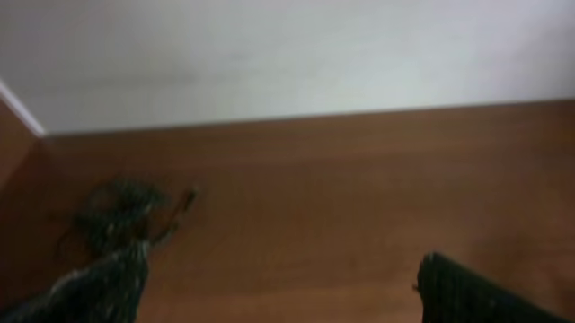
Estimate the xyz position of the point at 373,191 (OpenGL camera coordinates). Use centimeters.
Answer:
(17.5, -6.0, -59.7)

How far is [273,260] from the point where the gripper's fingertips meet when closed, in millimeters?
427

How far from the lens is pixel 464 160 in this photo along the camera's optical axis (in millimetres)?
653

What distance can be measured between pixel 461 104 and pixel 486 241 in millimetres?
389

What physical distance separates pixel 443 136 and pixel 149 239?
68.7cm

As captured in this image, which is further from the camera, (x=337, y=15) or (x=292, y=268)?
(x=337, y=15)

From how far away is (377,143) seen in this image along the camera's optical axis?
0.698 m

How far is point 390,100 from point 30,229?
81.7cm

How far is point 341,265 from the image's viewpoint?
19.29 inches

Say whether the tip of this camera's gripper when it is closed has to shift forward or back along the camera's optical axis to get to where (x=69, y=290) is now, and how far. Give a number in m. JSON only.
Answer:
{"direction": "back", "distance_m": 0.031}

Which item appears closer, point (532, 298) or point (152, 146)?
point (532, 298)

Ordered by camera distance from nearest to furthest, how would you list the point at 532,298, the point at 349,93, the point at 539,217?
1. the point at 532,298
2. the point at 539,217
3. the point at 349,93

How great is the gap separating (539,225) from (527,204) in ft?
0.161

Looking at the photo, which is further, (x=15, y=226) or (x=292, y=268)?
(x=15, y=226)

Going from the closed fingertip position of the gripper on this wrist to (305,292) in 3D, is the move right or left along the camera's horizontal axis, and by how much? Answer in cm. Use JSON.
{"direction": "right", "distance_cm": 2.9}

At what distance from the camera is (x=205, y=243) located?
0.524 metres

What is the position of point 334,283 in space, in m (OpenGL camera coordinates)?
(0.075, -0.196, -0.468)

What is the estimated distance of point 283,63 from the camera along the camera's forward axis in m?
0.629

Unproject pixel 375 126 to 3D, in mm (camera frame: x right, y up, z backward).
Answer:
(223, 90, -738)

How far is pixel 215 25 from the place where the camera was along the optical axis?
1.842ft

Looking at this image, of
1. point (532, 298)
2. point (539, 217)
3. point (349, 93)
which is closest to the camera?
point (532, 298)

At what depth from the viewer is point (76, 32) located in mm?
549

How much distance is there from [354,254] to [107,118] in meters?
0.635

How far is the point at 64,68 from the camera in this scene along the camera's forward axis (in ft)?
1.955

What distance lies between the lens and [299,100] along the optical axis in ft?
2.301

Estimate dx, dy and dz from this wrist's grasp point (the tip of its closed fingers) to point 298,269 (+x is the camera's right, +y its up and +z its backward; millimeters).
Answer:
(19, -146, -391)

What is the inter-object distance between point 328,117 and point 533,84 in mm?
519
